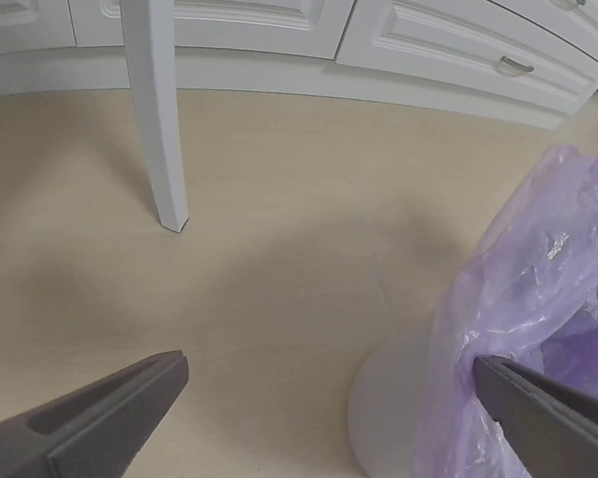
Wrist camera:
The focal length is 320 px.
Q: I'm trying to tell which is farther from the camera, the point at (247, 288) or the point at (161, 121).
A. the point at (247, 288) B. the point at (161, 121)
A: A
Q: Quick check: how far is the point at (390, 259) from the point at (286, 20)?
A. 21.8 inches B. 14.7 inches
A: B
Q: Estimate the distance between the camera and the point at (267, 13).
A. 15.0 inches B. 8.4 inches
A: A
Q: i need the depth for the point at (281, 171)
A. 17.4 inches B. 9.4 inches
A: A
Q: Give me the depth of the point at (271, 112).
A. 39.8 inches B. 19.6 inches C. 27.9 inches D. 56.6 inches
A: B
